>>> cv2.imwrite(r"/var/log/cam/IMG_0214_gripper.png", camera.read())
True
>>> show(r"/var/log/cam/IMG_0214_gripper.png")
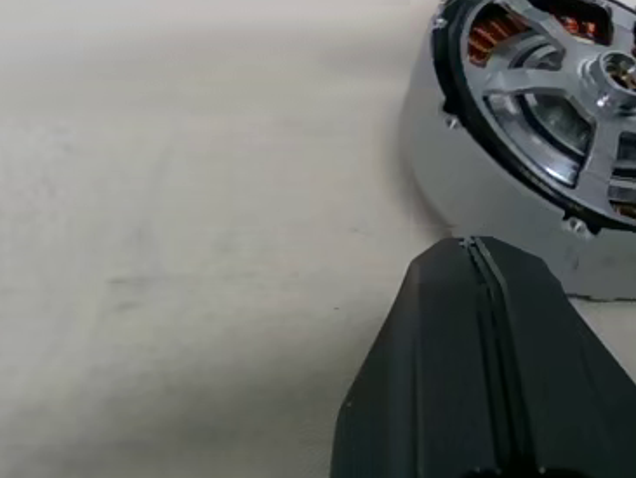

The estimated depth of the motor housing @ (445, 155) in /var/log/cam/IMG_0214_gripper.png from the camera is five inches.
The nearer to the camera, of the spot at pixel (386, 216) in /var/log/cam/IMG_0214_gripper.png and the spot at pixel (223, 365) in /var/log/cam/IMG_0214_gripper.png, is the spot at pixel (223, 365) in /var/log/cam/IMG_0214_gripper.png.
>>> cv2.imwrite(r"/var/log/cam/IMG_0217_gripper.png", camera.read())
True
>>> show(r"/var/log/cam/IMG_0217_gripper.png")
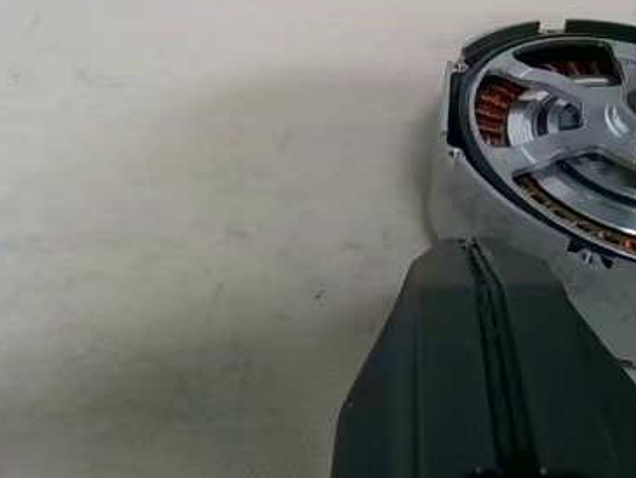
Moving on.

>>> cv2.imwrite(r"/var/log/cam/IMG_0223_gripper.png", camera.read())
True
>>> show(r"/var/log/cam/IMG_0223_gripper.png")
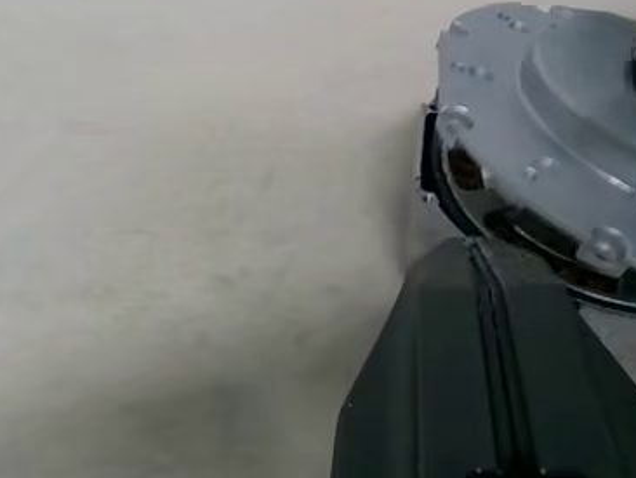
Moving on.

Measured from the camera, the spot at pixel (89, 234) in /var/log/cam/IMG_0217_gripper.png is six inches away.
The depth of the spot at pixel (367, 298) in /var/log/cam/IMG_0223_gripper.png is six inches.
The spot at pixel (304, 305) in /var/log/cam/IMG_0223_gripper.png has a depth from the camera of six inches.
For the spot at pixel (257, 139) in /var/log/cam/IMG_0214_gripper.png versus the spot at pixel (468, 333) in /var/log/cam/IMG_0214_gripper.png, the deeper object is the spot at pixel (257, 139) in /var/log/cam/IMG_0214_gripper.png.
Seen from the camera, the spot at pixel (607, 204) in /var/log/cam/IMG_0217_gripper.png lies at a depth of five inches.
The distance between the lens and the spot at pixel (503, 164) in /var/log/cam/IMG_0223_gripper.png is four inches.
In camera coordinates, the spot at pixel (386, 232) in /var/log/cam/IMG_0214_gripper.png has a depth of six inches.
